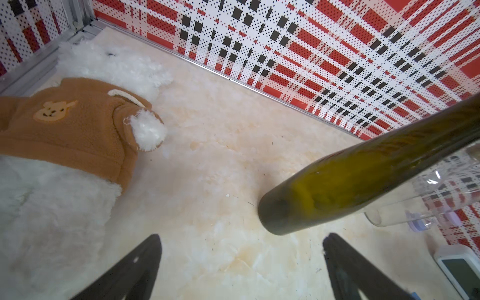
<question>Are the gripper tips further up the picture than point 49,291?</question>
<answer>yes</answer>
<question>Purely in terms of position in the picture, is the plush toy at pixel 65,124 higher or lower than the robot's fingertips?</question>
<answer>higher</answer>
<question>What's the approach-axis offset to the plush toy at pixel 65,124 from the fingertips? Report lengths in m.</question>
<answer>0.102 metres</answer>
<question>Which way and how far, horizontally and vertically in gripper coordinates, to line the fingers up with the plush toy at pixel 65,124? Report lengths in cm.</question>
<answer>18.2 centimetres left, 3.1 centimetres up</answer>
